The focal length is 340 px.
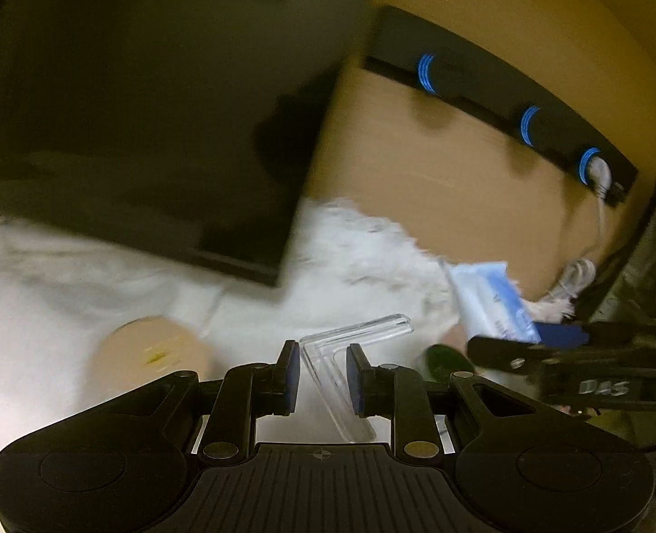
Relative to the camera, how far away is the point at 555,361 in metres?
0.129

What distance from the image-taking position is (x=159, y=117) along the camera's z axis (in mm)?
238

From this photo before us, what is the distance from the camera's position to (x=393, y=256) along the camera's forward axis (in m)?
0.414

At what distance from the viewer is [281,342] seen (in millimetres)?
372

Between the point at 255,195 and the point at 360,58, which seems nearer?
the point at 255,195

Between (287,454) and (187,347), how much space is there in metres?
0.172

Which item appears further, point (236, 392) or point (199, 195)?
point (199, 195)

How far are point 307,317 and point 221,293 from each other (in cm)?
10.4

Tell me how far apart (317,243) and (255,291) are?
89 millimetres

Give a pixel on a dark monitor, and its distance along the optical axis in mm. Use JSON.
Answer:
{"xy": [160, 128], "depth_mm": 243}

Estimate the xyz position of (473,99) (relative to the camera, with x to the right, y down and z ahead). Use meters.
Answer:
(0.176, -0.201, 0.348)

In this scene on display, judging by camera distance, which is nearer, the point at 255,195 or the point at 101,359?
the point at 101,359

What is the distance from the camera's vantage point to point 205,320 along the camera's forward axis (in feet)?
1.132

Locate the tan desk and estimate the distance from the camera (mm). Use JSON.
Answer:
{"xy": [434, 174], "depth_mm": 418}

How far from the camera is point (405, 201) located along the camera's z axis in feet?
1.424

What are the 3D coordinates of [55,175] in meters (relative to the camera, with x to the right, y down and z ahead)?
(-0.267, -0.091, 0.245)

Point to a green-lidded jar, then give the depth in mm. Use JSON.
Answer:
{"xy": [447, 360], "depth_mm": 312}

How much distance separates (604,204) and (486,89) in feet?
1.066

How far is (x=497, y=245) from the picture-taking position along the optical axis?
1.576ft

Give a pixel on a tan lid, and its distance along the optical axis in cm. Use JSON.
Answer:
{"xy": [151, 356], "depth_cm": 19.1}

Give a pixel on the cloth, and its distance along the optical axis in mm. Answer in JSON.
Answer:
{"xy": [47, 315], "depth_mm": 224}

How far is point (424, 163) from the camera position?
0.411 meters
